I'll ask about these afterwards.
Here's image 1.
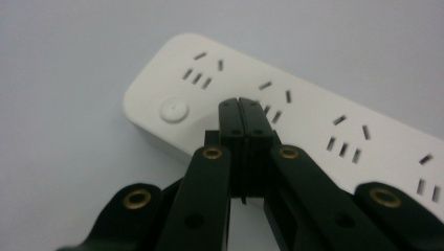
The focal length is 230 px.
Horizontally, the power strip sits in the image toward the right.
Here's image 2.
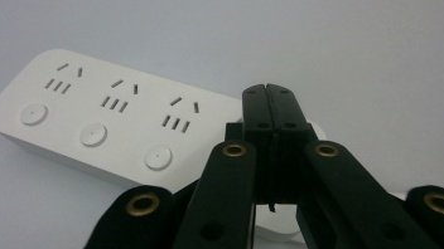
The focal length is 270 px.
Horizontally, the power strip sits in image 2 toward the left.
